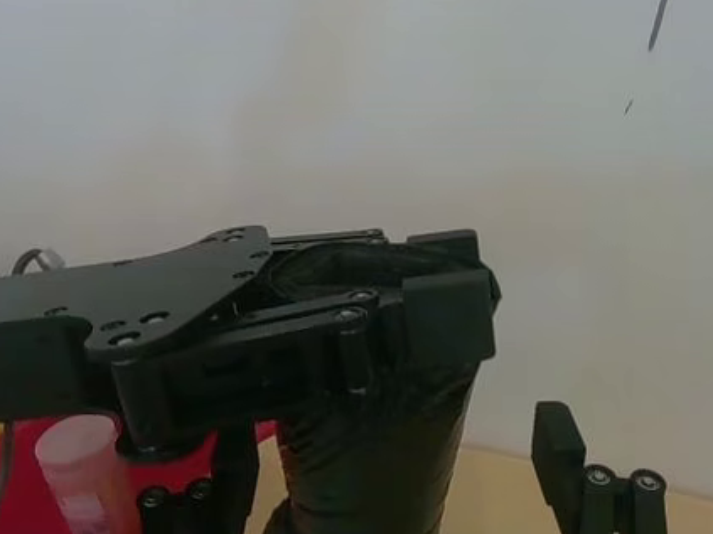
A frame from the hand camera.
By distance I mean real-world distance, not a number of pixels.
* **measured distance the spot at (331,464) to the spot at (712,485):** 26.8 centimetres
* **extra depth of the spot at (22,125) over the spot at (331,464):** 31.0 centimetres
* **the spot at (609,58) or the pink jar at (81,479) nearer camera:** The spot at (609,58)
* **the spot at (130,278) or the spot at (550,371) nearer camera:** The spot at (130,278)
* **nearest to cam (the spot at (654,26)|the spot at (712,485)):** The spot at (654,26)
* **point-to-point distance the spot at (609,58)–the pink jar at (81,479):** 38.4 centimetres
